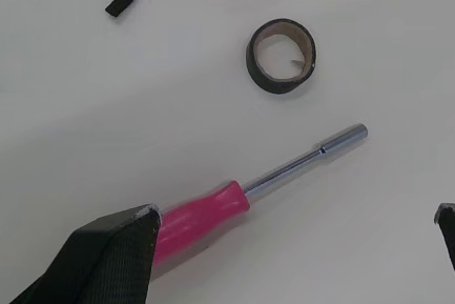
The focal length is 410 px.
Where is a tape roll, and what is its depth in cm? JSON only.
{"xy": [293, 29], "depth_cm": 24.3}
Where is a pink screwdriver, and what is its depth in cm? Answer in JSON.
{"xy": [190, 221], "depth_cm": 20.6}
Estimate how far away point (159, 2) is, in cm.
22.9
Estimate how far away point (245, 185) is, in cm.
22.7
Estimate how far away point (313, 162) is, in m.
0.241
